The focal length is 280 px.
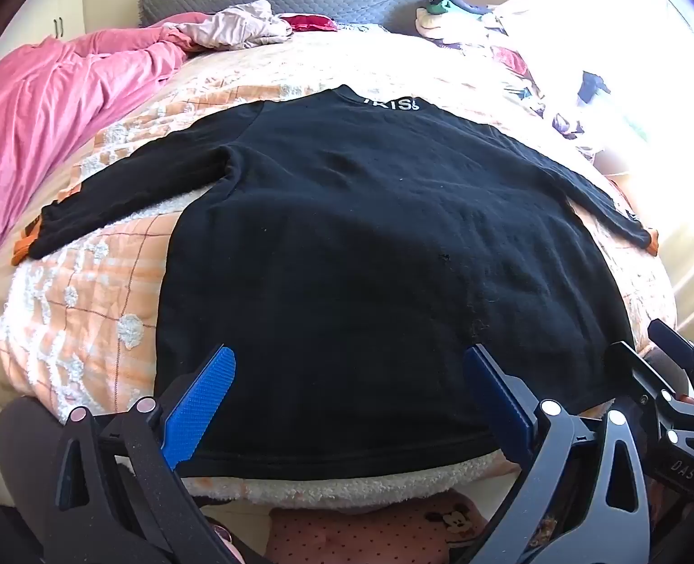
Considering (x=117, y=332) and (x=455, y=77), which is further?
(x=455, y=77)

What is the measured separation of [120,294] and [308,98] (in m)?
0.343

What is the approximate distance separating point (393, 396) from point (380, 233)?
0.349ft

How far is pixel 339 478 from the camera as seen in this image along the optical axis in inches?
5.59

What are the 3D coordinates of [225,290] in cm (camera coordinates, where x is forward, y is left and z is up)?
(16.4, 7.6, -0.6)

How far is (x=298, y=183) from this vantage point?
0.737 feet

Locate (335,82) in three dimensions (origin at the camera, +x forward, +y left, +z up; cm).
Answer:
(43.1, 2.2, 37.8)

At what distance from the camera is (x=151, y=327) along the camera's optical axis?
15.7 centimetres

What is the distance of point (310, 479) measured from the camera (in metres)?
0.138

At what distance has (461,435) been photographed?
5.86 inches

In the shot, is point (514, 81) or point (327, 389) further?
point (514, 81)

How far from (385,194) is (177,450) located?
220mm

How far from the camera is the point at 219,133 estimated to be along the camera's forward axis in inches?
10.42

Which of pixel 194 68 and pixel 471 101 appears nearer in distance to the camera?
pixel 471 101

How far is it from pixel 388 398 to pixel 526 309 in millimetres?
125

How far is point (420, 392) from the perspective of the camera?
15.5 centimetres

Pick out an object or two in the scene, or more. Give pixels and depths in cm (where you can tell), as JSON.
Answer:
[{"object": "bed", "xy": [98, 300]}, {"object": "black sweater", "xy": [370, 254], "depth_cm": 18.2}]

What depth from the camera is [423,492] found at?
0.515ft
